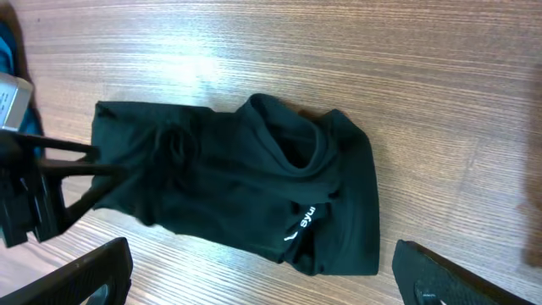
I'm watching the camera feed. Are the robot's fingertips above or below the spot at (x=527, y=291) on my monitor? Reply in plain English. The robot's fingertips appear above the spot at (x=527, y=291) in the frame.
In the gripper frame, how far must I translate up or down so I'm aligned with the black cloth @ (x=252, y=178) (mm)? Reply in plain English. In the tool frame, the vertical correction needed to align with the black cloth @ (x=252, y=178) is 94 millimetres down.
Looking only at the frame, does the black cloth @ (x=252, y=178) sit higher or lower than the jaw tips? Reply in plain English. In the frame, the black cloth @ (x=252, y=178) appears higher than the jaw tips.
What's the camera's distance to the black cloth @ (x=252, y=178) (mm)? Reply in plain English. The camera sees the black cloth @ (x=252, y=178) at a depth of 329 millimetres.
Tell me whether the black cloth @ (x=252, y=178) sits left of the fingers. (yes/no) Yes
